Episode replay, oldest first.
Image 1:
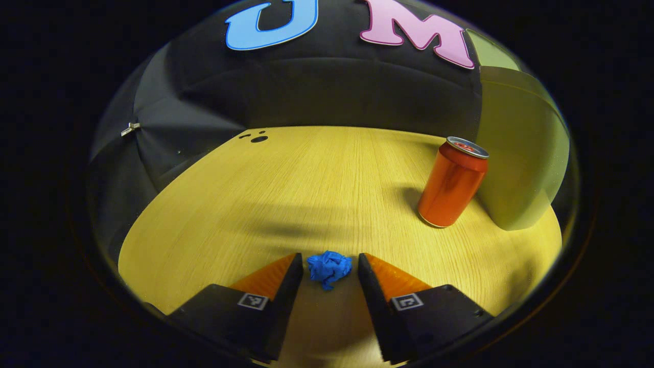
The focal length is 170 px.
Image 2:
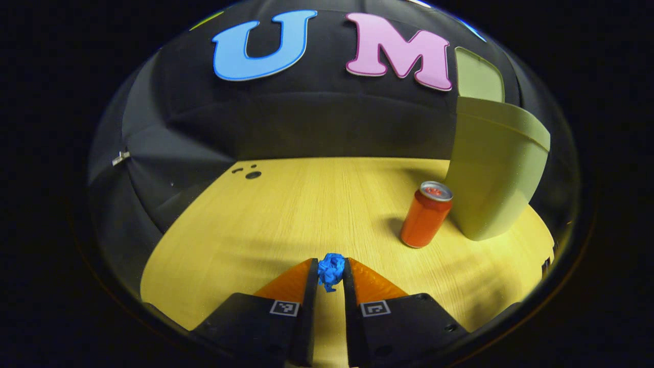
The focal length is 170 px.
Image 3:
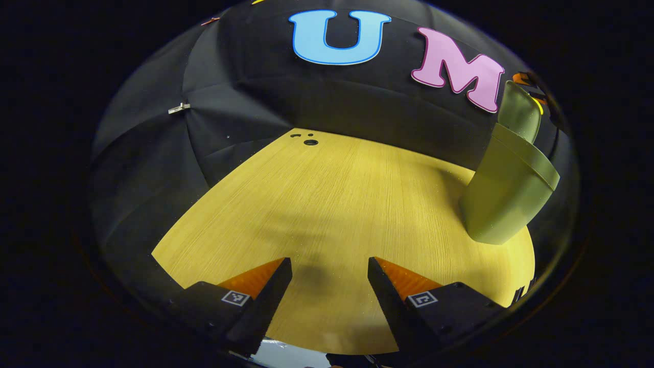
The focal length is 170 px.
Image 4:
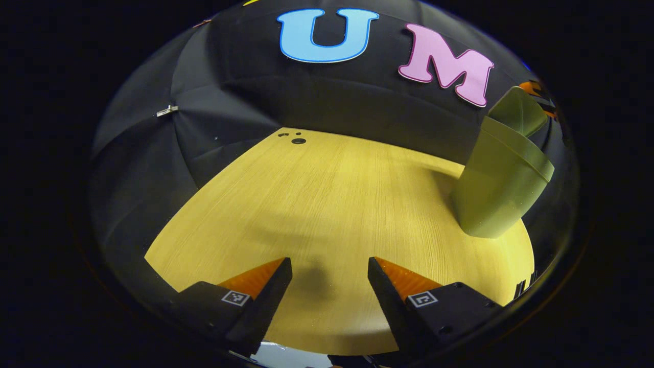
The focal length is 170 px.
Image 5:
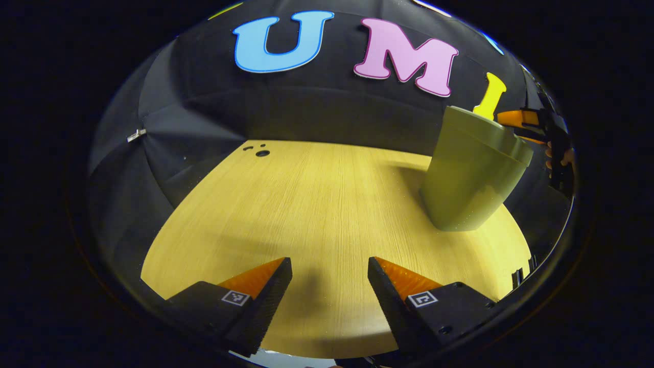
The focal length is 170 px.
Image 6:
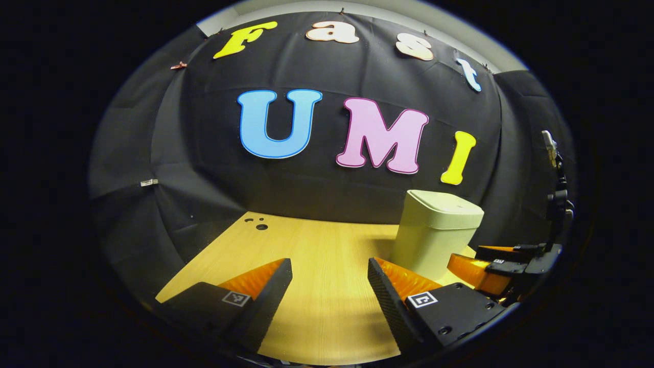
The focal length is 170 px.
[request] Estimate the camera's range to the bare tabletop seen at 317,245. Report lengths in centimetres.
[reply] 58.8 cm.
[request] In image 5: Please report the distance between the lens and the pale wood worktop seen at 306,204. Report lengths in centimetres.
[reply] 37.1 cm.
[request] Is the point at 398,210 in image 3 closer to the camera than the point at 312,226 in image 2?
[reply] Nope.
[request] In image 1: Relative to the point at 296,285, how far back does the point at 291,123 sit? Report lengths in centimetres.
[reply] 39.8 cm.
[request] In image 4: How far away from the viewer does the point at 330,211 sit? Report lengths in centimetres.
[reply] 32.7 cm.
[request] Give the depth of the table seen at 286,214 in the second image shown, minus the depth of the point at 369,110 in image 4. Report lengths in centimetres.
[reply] -18.9 cm.
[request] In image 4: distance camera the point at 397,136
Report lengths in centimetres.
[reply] 56.8 cm.
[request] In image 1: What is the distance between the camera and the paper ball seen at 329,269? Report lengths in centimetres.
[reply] 11.9 cm.
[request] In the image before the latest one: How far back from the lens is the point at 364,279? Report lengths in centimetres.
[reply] 22.7 cm.
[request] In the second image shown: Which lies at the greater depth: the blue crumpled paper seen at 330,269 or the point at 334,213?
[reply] The point at 334,213.
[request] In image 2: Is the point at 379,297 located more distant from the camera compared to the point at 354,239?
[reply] Nope.
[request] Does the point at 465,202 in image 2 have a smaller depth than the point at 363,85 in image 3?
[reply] Yep.
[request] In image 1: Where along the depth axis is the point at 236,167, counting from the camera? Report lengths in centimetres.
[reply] 30.7 cm.
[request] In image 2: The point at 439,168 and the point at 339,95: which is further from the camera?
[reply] The point at 439,168.
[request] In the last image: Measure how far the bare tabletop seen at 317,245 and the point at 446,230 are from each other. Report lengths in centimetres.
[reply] 45.2 cm.
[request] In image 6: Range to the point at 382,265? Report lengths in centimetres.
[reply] 12.8 cm.
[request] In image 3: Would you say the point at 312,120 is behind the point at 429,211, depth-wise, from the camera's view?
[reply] Yep.
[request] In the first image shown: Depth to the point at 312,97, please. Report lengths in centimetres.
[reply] 41.7 cm.
